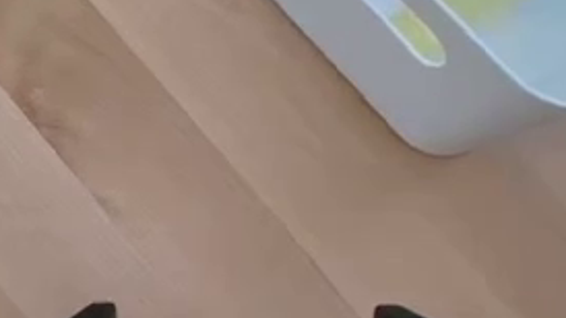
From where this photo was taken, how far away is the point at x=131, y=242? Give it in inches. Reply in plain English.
9.4 inches, roughly.
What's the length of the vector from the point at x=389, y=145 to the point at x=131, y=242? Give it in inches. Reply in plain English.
roughly 4.2 inches
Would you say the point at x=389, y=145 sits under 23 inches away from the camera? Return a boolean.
True
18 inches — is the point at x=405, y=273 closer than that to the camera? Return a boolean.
True
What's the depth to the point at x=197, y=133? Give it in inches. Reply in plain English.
10.1 inches, roughly.
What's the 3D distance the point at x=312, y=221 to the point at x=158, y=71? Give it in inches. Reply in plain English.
roughly 3.3 inches
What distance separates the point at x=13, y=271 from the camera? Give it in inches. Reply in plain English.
It's roughly 8.9 inches from the lens.
